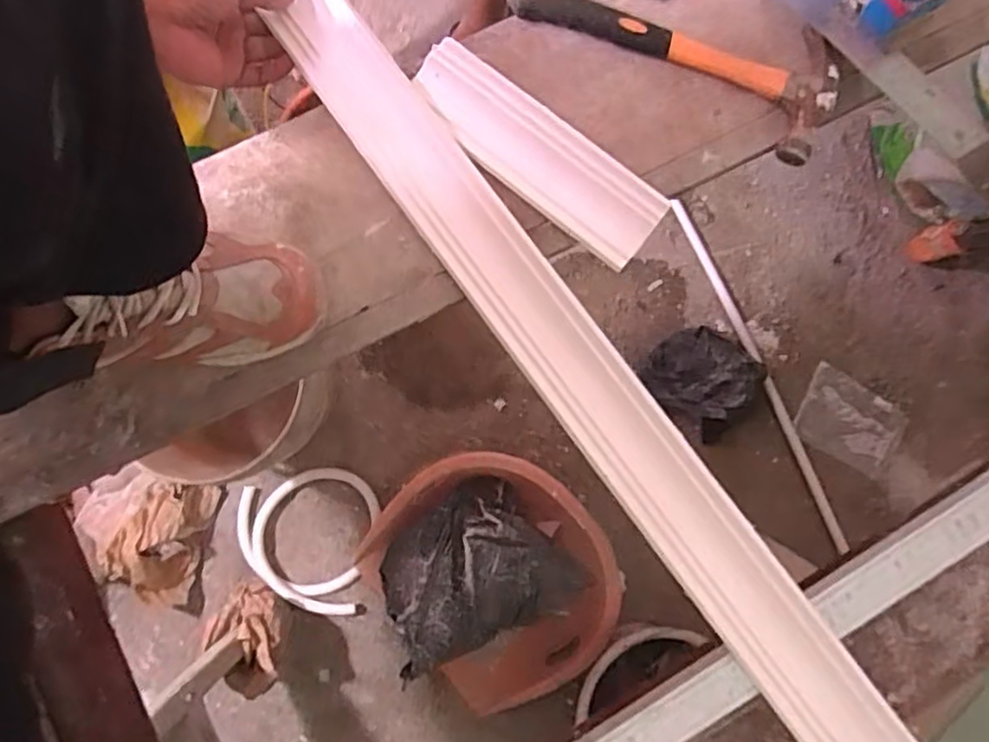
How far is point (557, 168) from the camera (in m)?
0.555
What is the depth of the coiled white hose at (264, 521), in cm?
128.4
